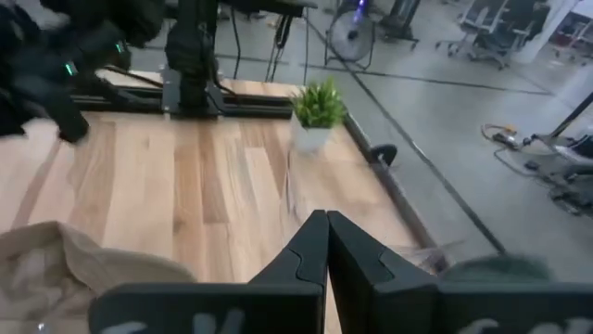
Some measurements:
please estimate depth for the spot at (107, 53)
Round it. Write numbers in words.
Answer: twelve inches
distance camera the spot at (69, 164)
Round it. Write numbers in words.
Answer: nineteen inches
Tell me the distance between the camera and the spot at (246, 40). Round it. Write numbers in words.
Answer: one hundred twenty-eight inches
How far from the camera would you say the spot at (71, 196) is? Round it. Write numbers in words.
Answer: seventeen inches
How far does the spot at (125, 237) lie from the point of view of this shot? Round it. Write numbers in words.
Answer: sixteen inches
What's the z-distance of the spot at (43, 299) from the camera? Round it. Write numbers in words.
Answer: twelve inches
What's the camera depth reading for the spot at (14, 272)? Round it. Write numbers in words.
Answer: twelve inches
